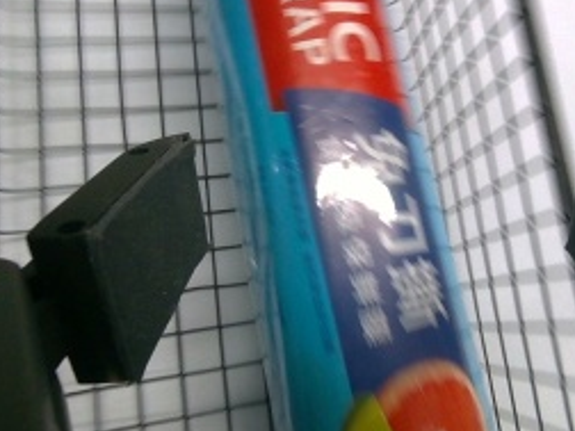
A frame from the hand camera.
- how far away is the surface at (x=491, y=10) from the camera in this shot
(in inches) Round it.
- 8 in
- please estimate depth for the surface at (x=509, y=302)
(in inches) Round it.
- 7 in
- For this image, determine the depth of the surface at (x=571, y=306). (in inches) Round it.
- 7 in
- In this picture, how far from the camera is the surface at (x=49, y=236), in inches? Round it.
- 3 in
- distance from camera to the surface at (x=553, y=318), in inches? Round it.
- 7 in
